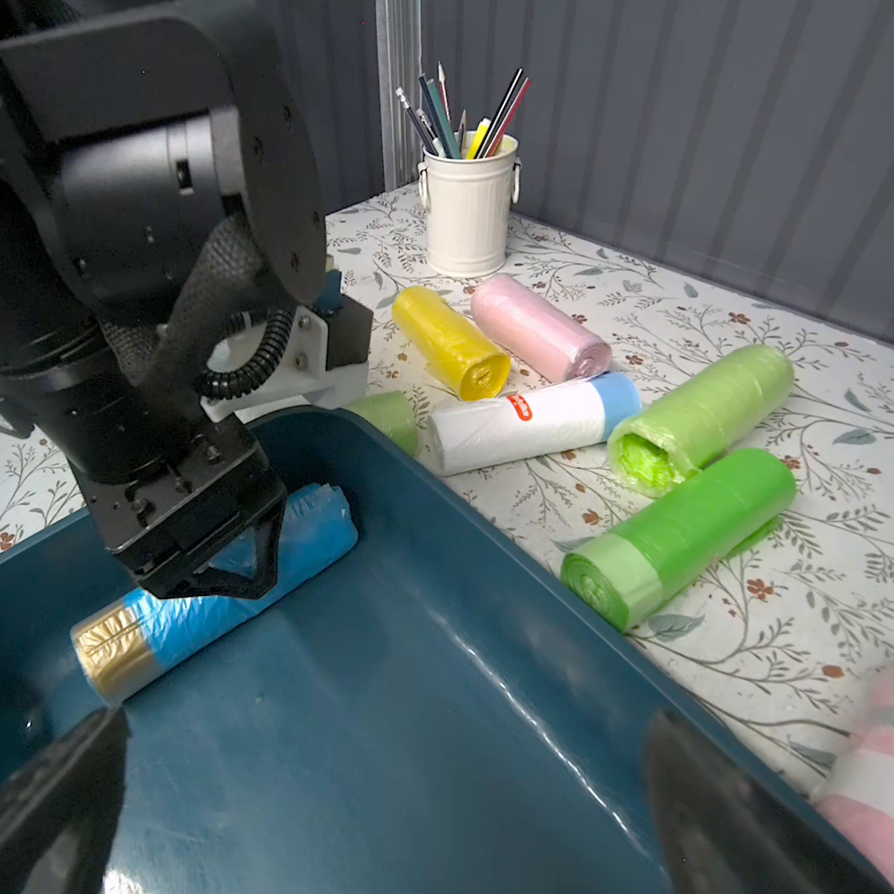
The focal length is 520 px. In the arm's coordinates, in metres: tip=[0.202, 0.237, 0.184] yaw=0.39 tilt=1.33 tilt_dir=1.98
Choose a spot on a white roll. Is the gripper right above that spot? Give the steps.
White roll: at (492, 431)
Where the gripper would land: below the picture
Error right in the picture ≈ 0.061 m
Error up in the picture ≈ 0.237 m
Picture right, in the arm's axes = (cos(yaw), sin(yaw)) = (cos(0.39), sin(0.39)) = (0.925, 0.380)
Picture up, in the arm's axes = (-sin(yaw), cos(yaw)) = (-0.380, 0.925)
Move = error right × picture right + error up × picture up = 0.061 × (0.925, 0.380) + 0.237 × (-0.380, 0.925) = (-0.034, 0.242) m
Goal = tip + move = (0.202, 0.237) + (-0.034, 0.242) = (0.168, 0.479) m
Length of the move = √((-0.034)² + 0.242²) = 0.244 m
Lined up (within 0.02 m)? 0.244 ≥ 0.02, so no
